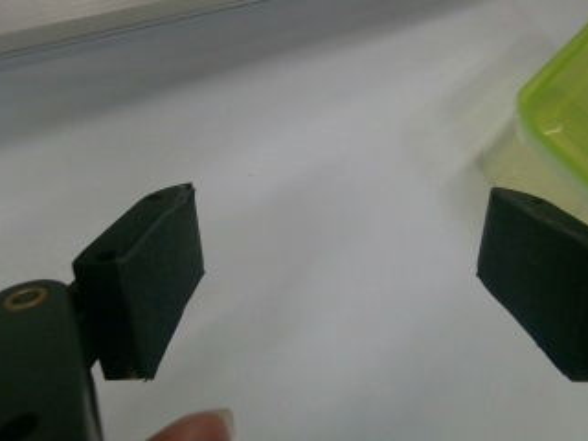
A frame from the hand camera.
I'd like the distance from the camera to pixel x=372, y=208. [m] About 0.204 metres
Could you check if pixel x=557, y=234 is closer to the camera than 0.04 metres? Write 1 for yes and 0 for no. 0
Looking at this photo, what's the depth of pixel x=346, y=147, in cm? About 21.6 centimetres
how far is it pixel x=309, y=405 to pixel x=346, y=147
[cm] About 12.9 centimetres
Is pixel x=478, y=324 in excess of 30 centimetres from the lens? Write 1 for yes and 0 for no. 0
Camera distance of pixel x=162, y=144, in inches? About 7.4 inches
